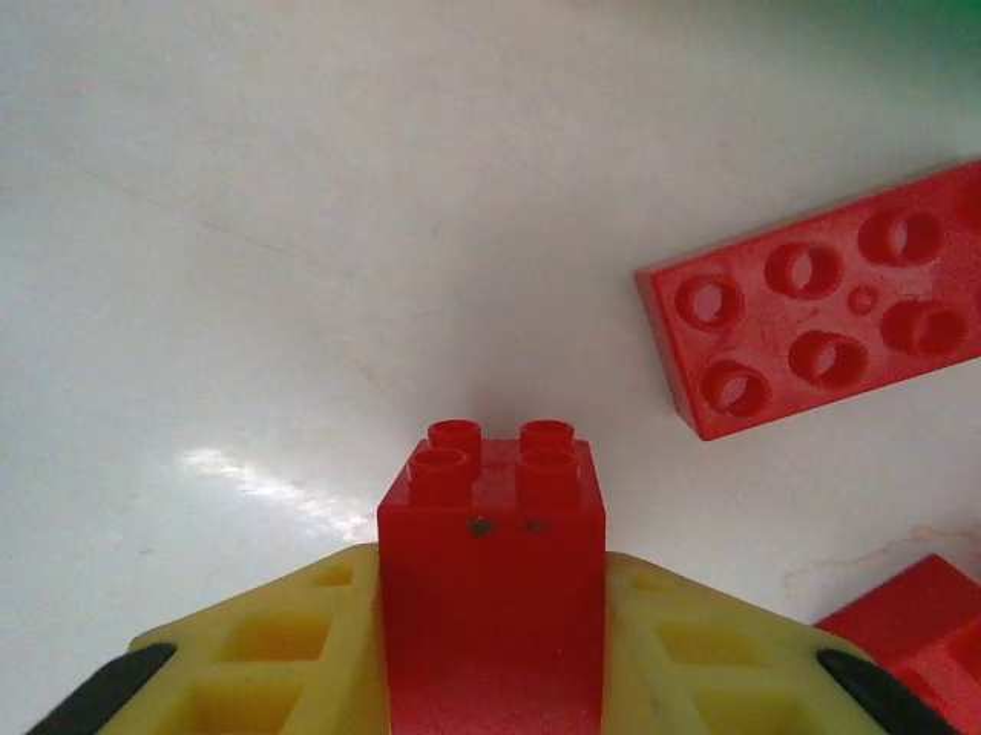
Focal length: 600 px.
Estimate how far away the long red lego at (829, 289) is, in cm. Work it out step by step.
Real size ≈ 3.0 cm
Endpoints: (807, 219), (863, 391)
Apparent size = √((863 - 807)² + (391 - 219)²) = 181 px
Distance = focal length × real size / apparent size = 600 × 3.0 / 181 = 9.9 cm
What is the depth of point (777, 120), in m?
0.11
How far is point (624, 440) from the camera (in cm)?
12.6
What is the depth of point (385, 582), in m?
0.08
